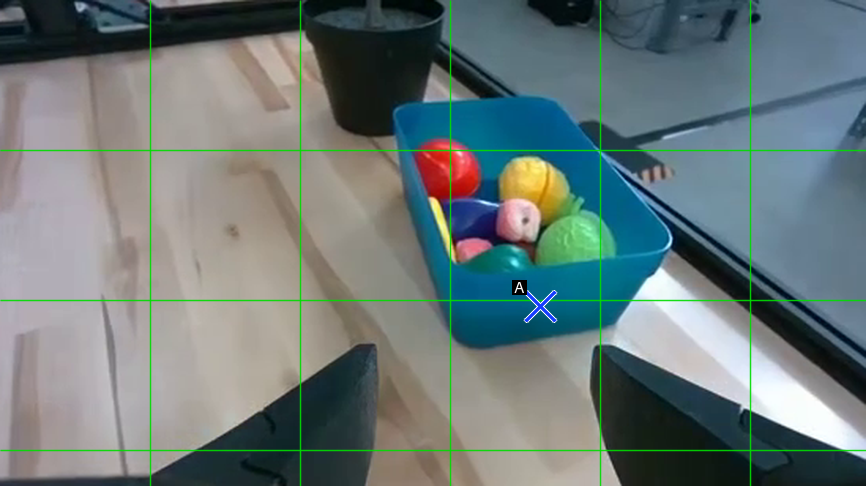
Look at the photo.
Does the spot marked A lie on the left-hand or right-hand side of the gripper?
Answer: right
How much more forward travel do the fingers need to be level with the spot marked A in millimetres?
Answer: approx. 159 mm
